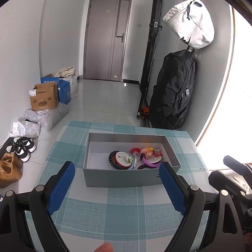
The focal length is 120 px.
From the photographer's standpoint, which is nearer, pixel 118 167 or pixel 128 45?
pixel 118 167

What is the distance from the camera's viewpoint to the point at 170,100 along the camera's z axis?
1.770 feet

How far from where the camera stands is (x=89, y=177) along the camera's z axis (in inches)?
7.32

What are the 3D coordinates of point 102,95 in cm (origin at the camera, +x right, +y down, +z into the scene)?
(-34.3, -44.9, 171.0)

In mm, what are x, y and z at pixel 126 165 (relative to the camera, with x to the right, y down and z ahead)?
(1, 85, 248)

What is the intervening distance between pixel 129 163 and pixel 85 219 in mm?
150

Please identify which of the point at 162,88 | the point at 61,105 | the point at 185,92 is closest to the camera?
the point at 185,92

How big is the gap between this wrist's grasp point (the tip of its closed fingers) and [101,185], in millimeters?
110

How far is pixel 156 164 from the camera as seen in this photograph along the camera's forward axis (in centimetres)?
26.4

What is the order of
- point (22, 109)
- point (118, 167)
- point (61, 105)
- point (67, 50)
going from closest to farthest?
1. point (118, 167)
2. point (22, 109)
3. point (61, 105)
4. point (67, 50)

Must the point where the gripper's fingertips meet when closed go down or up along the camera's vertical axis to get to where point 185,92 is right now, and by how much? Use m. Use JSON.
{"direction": "up", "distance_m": 0.205}

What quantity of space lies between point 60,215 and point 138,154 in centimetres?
22.1

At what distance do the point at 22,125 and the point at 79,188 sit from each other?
37.11 inches

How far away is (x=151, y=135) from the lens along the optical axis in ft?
0.907

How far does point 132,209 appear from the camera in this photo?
18.0 centimetres

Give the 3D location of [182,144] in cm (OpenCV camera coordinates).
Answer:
(18.9, 5.9, 36.4)

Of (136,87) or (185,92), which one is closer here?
(185,92)

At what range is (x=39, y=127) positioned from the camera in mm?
878

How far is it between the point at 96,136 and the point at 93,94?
5.205 ft

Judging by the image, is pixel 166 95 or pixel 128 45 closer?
pixel 166 95

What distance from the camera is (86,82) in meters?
2.217

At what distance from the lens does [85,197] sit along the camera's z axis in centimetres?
18.5

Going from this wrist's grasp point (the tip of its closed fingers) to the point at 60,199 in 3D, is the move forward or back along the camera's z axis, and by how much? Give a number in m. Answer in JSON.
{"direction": "back", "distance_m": 0.065}

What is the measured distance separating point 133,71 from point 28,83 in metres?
2.033

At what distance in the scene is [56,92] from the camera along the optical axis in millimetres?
1011

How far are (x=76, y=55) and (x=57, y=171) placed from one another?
7.771ft

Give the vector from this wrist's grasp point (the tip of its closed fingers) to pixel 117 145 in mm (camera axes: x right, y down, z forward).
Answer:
(-8, 5, 150)
